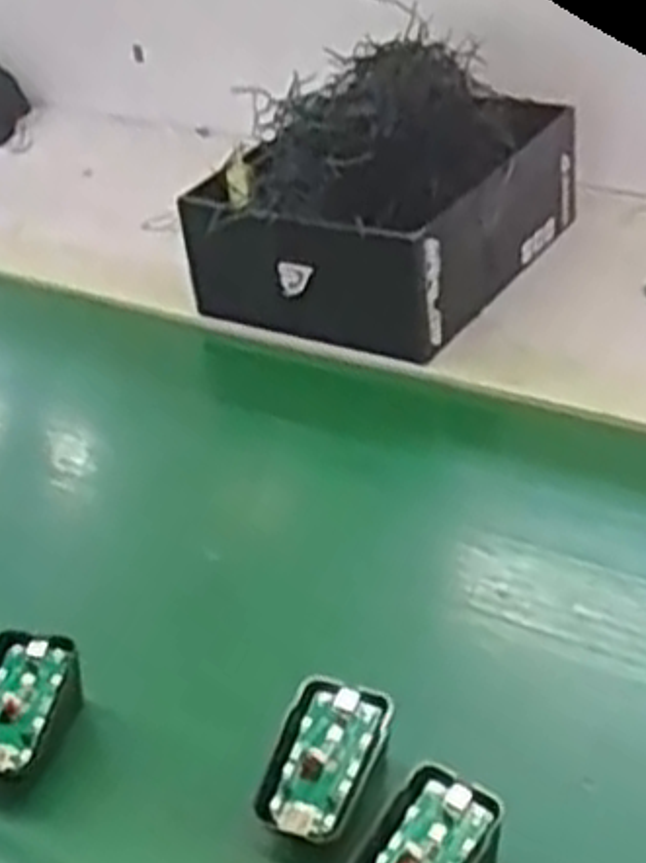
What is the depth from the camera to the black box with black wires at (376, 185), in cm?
91.5
